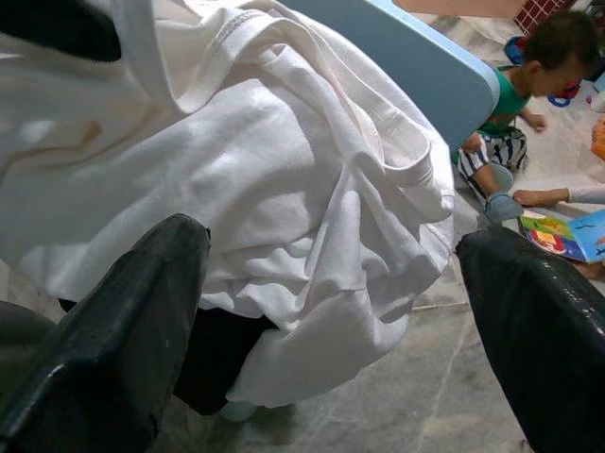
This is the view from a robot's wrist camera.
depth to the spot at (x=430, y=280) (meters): 0.272
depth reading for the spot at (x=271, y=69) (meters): 0.201
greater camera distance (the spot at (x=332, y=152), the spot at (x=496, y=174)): spot at (x=496, y=174)
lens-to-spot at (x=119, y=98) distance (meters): 0.175
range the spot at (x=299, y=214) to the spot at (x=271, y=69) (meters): 0.080
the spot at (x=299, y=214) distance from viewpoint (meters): 0.216
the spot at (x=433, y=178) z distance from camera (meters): 0.232
